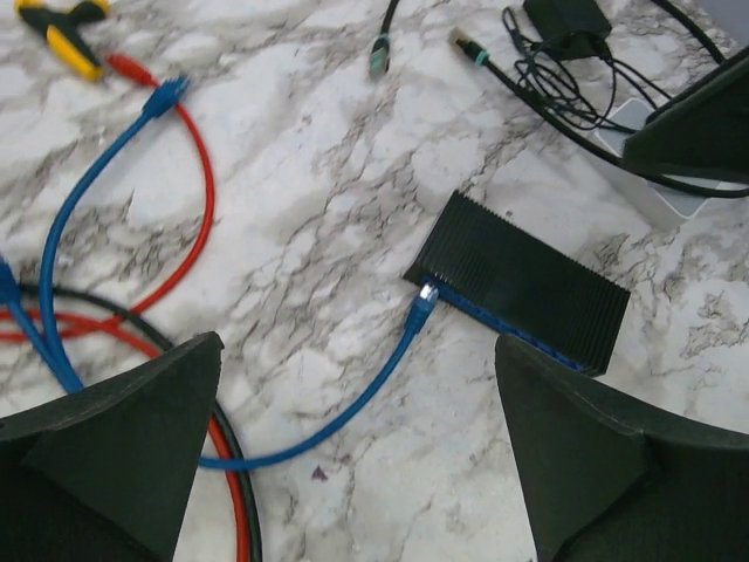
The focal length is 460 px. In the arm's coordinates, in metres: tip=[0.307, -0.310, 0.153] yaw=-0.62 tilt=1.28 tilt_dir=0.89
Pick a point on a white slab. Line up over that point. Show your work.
White slab: pixel (655, 189)
Where the gripper would land: (322, 407)
Offset right in the picture ≈ 0.250 m
Offset up in the picture ≈ 0.168 m
Picture right, in the arm's axes = (cos(yaw), sin(yaw)) = (cos(-0.62), sin(-0.62)) = (0.814, -0.581)
Picture up, in the arm's axes = (-sin(yaw), cos(yaw)) = (0.581, 0.814)
Move = offset right × picture right + offset up × picture up = 0.250 × (0.814, -0.581) + 0.168 × (0.581, 0.814) = (0.301, -0.008) m
Target = tip + move = (0.307, -0.310) + (0.301, -0.008) = (0.608, -0.318) m
Length of the move = √(0.301² + (-0.008)²) = 0.301 m
Lined up before the move (within 0.02 m)? 0.301 ≥ 0.02, so no
